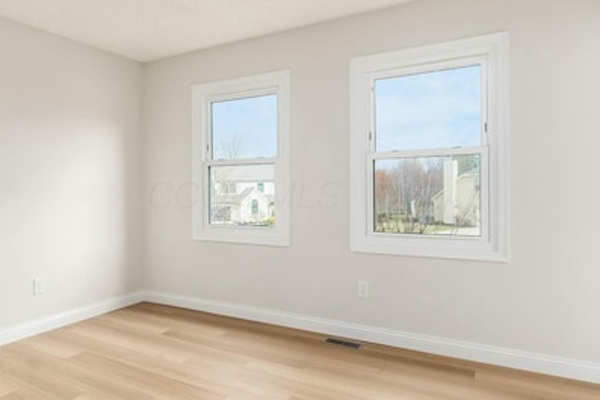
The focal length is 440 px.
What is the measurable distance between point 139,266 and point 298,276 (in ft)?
6.04

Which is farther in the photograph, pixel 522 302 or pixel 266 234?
pixel 266 234

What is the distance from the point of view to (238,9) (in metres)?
3.25

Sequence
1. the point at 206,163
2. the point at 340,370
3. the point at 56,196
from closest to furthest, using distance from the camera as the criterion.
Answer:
1. the point at 340,370
2. the point at 56,196
3. the point at 206,163

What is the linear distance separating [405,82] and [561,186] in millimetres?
1235

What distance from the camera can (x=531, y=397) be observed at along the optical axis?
8.70ft

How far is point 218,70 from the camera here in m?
4.07

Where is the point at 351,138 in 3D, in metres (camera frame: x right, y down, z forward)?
(0.38, -0.49, 3.49)

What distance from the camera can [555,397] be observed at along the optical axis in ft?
8.74

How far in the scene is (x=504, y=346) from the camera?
3.09m

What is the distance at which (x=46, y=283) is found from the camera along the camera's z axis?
3.47m

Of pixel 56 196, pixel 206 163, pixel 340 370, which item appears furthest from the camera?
pixel 206 163

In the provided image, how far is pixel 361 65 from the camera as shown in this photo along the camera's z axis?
136 inches

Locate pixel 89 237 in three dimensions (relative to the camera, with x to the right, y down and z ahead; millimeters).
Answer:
(-1990, 356, 3889)

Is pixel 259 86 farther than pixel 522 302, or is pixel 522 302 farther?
pixel 259 86

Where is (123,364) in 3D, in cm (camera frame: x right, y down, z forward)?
(-122, 112, 285)

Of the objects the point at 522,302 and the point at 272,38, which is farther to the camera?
the point at 272,38

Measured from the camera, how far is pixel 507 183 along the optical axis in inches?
120

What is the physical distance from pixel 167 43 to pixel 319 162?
181 cm

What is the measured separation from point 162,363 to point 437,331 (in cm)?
194

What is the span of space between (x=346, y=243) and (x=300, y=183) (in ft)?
2.09

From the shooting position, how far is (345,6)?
130 inches

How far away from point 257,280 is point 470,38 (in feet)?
8.22
